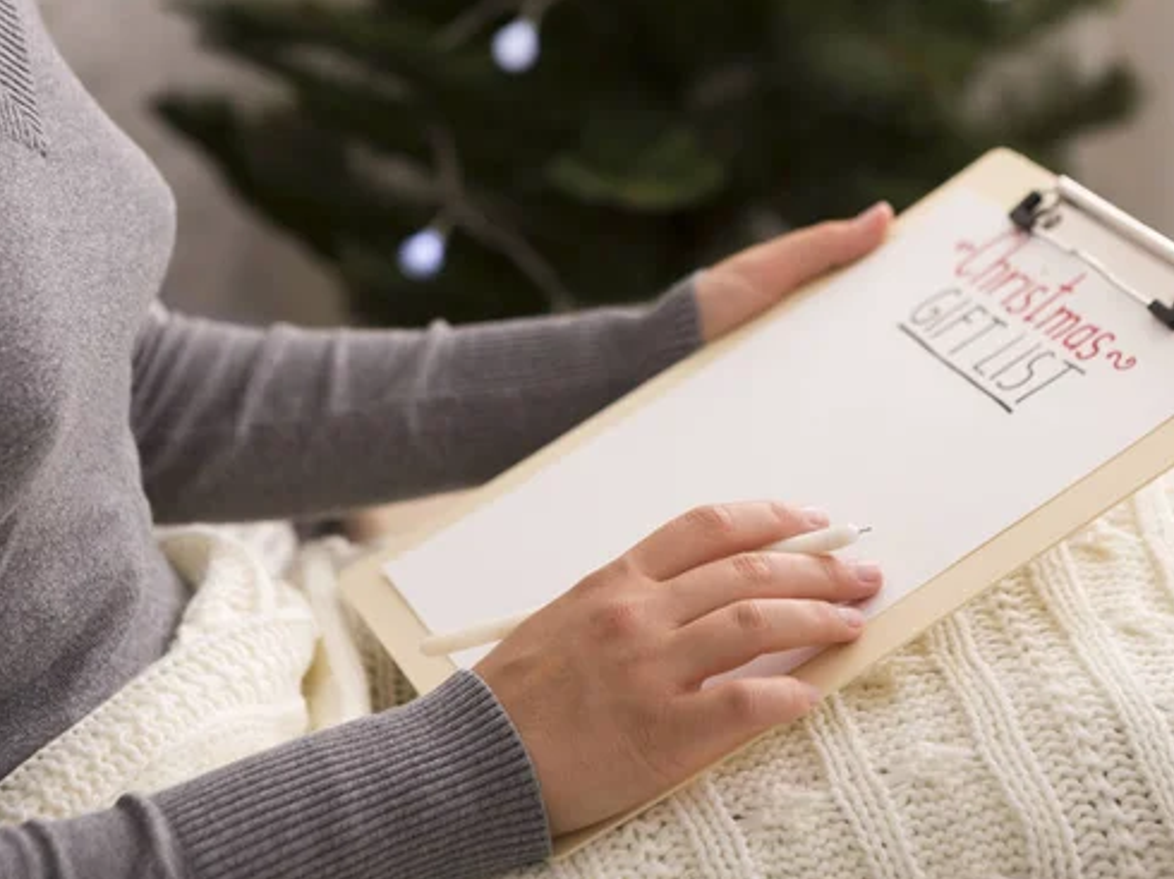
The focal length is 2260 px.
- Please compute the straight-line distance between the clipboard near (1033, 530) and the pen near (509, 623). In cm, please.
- about 17.5 cm
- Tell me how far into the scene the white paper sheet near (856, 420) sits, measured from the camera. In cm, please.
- about 78.1 cm
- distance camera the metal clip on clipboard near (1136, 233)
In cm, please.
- about 78.9 cm
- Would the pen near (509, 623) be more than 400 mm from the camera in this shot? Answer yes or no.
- yes
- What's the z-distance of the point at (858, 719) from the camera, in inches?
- about 28.2 in
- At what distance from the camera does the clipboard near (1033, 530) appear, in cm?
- about 72.0 cm
